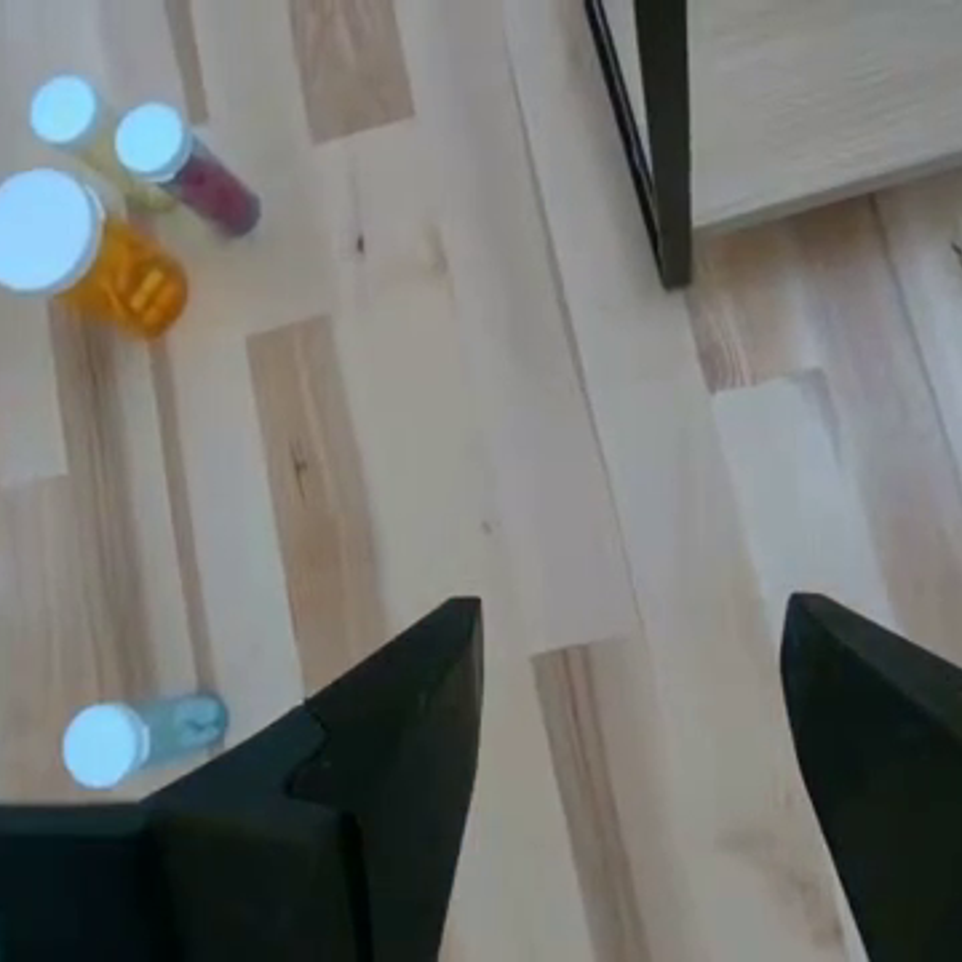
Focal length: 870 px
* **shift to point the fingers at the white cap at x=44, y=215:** Left by 19.3 cm; up by 3.7 cm
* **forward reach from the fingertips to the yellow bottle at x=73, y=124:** 24.0 cm
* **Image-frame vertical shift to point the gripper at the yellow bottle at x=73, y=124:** Up
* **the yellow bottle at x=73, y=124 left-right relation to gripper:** Left
